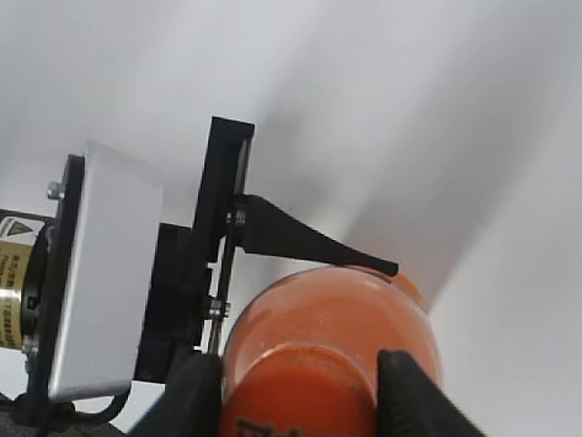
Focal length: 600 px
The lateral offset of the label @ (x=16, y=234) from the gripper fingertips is 10.6 cm to the left.
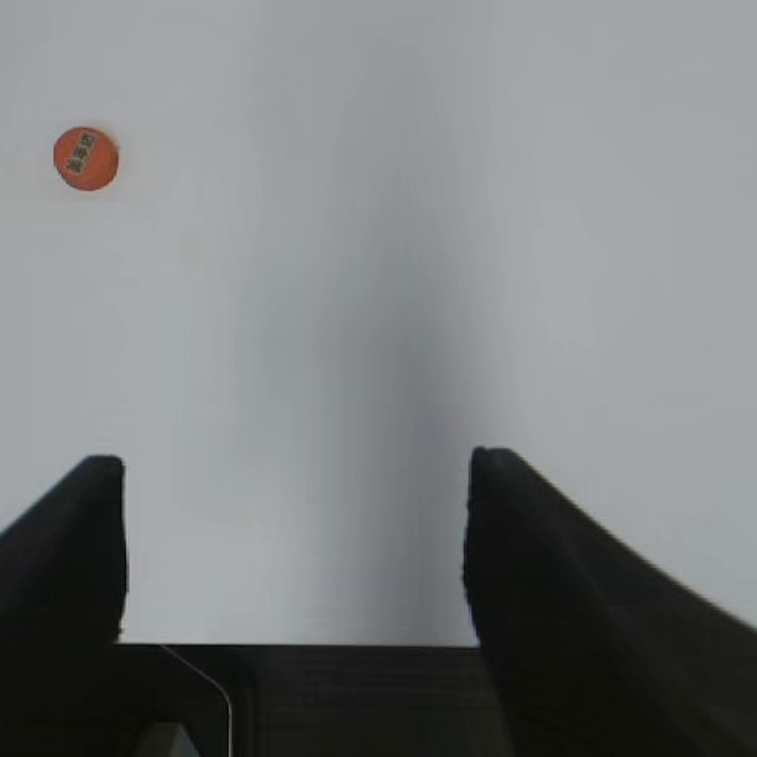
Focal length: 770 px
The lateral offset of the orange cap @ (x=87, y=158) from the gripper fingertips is 9.9 cm to the left.
